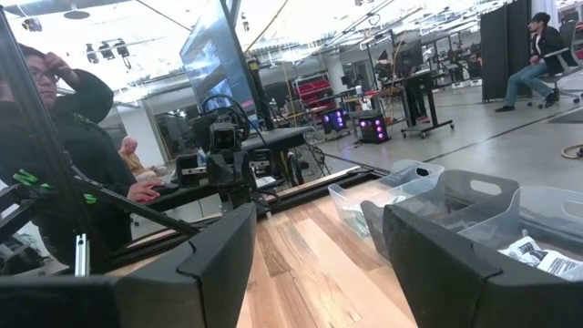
> Say the depth of the spot at pixel <163, 48>. (Unit: m)
4.16
> Which is nearer to us in this shot, the spot at pixel <35, 91> or the spot at pixel <542, 40>?
spot at pixel <35, 91>
> does the spot at pixel <262, 173> exceed 0.5 m in distance from the camera
yes
> From this vantage point, how far off is the spot at pixel <202, 285>? (Unit: m)
0.06
